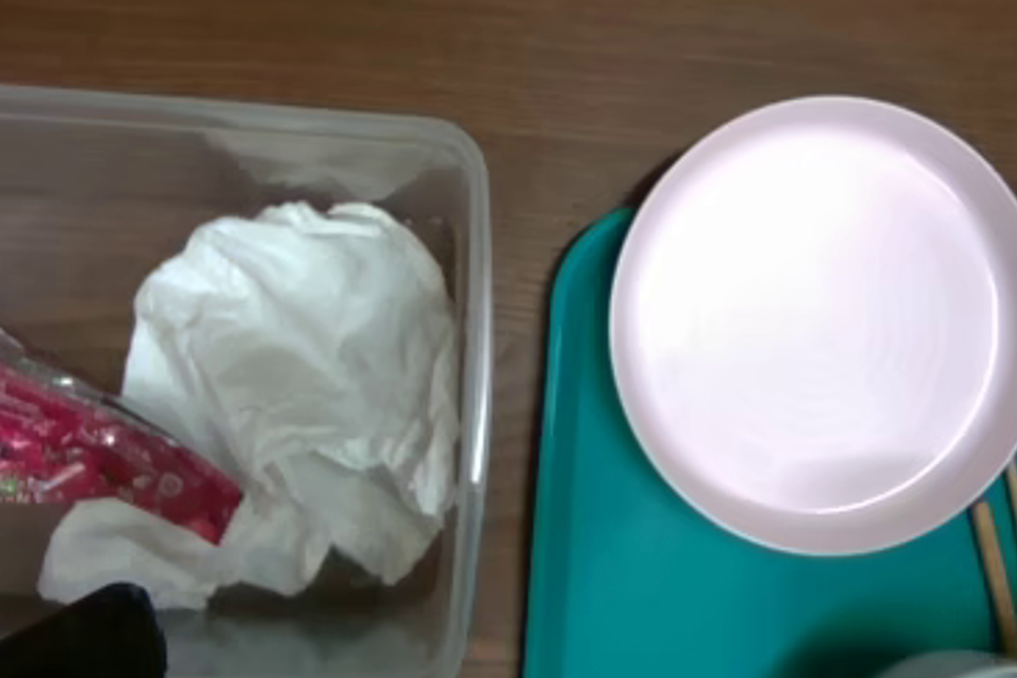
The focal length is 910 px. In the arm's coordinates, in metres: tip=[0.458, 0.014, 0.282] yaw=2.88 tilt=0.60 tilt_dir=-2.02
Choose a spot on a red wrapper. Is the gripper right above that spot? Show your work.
Red wrapper: pixel (4, 429)
Spot straight below the gripper: (506, 489)
Gap right in the image ~ -0.184 m
Gap up in the image ~ 0.022 m
Image right, in the arm's axes = (cos(yaw), sin(yaw)) = (cos(2.88), sin(2.88)) = (-0.966, 0.259)
Image up, in the arm's axes = (-sin(yaw), cos(yaw)) = (-0.259, -0.966)
Move = gap right * image right + gap up * image up = -0.184 * (-0.966, 0.259) + 0.022 * (-0.259, -0.966) = (0.172, -0.069) m
Target = tip + move = (0.458, 0.014) + (0.172, -0.069) = (0.630, -0.055) m
Length of the move = sqrt(0.172**2 + (-0.069)**2) = 0.185 m
Lined up (within 0.02 m)? 0.185 >= 0.02, so no
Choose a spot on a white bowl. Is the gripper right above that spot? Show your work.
White bowl: pixel (832, 298)
Spot straight below the gripper: (506, 489)
Gap right in the image ~ 0.136 m
Gap up in the image ~ 0.083 m
Image right, in the arm's axes = (cos(yaw), sin(yaw)) = (cos(2.88), sin(2.88)) = (-0.966, 0.259)
Image up, in the arm's axes = (-sin(yaw), cos(yaw)) = (-0.259, -0.966)
Move = gap right * image right + gap up * image up = 0.136 * (-0.966, 0.259) + 0.083 * (-0.259, -0.966) = (-0.153, -0.045) m
Target = tip + move = (0.458, 0.014) + (-0.153, -0.045) = (0.305, -0.031) m
Length of the move = sqrt((-0.153)**2 + (-0.045)**2) = 0.159 m
Lined up (within 0.02 m)? 0.159 >= 0.02, so no
